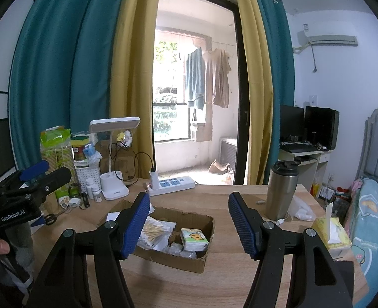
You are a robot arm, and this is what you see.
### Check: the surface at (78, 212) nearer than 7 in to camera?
no

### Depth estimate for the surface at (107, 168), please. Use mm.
~590 mm

